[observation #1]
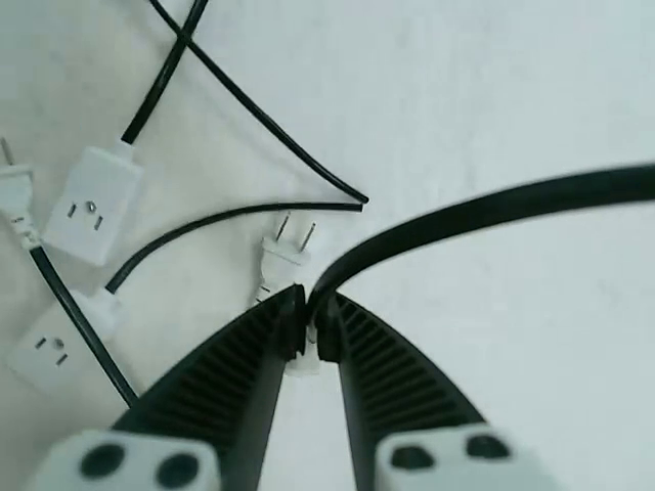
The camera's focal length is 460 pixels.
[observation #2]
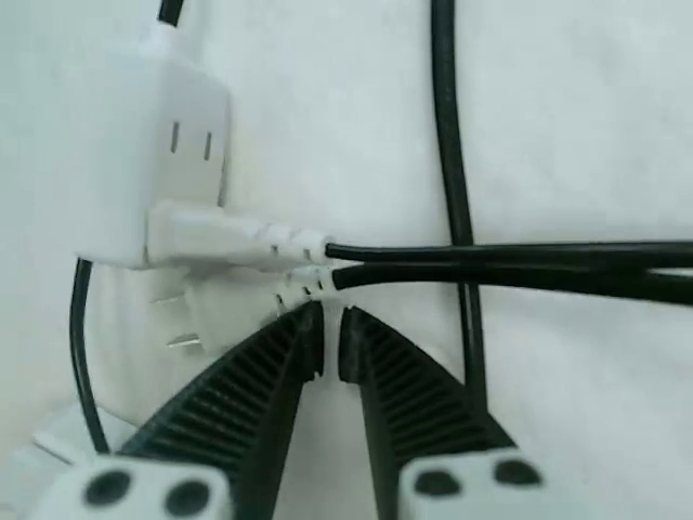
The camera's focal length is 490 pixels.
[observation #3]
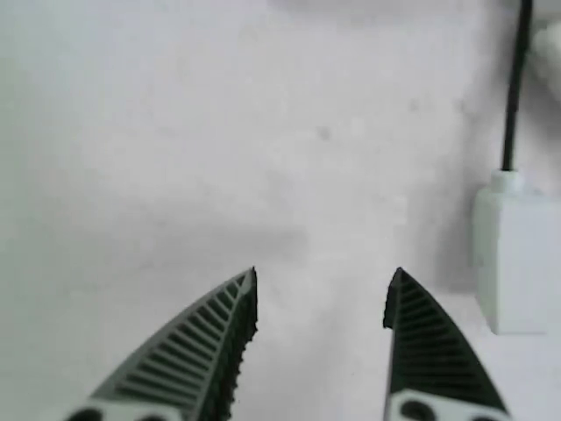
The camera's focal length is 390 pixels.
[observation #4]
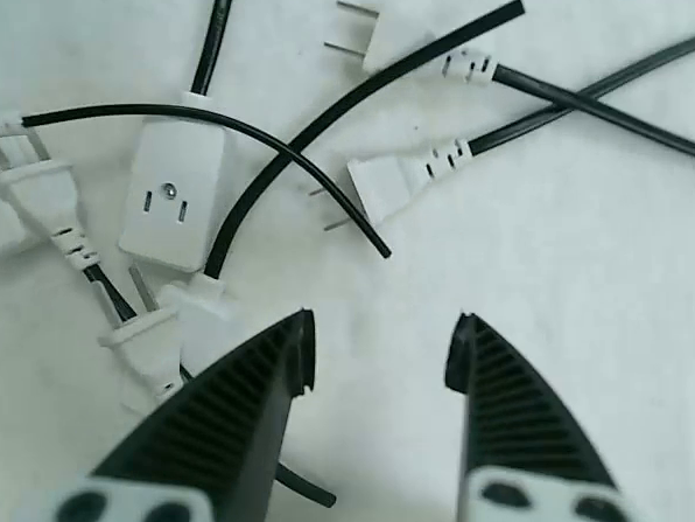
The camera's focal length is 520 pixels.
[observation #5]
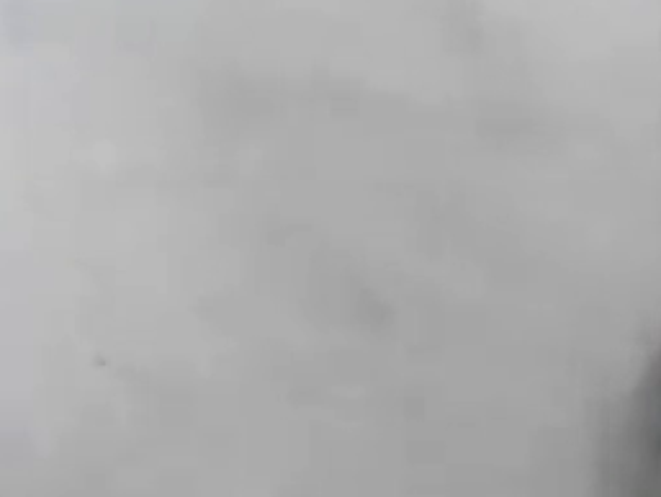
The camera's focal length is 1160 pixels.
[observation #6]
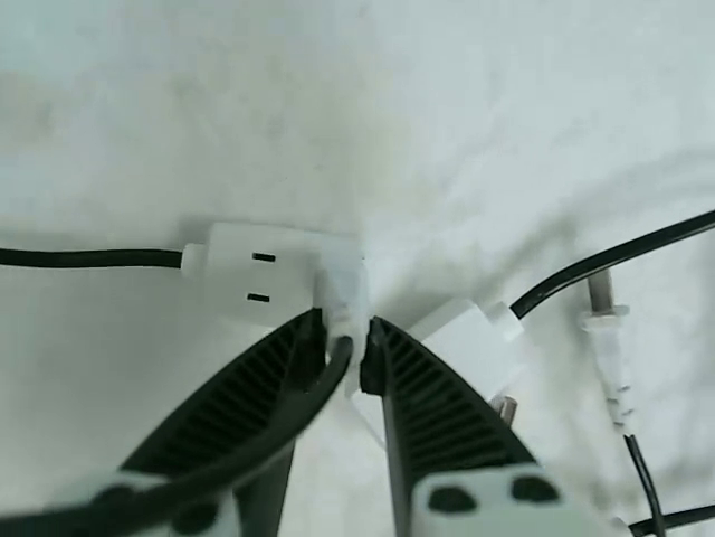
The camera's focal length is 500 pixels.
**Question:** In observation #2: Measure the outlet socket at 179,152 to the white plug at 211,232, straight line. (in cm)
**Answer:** 2.0

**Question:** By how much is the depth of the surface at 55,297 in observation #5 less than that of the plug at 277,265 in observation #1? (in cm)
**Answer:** 9.0

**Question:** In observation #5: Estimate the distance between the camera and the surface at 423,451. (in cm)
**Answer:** 13.7

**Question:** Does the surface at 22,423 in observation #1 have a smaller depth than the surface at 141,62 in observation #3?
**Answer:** No

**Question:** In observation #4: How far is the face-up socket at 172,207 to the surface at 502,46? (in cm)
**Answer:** 11.5

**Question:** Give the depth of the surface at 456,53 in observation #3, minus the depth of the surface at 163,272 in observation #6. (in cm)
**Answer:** -2.8

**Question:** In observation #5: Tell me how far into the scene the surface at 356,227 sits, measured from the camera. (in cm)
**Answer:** 13.2

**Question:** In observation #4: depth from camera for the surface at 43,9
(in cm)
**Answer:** 18.2

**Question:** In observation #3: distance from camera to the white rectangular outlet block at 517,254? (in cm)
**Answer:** 13.7

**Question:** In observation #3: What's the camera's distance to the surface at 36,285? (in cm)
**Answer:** 17.8

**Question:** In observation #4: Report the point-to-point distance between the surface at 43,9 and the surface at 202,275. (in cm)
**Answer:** 10.7

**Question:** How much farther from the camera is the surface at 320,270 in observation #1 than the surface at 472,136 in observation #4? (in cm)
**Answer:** 5.5

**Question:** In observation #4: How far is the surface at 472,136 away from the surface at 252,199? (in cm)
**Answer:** 7.5

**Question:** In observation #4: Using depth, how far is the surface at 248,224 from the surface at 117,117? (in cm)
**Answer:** 5.8

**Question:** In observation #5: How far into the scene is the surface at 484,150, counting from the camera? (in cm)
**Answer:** 13.0

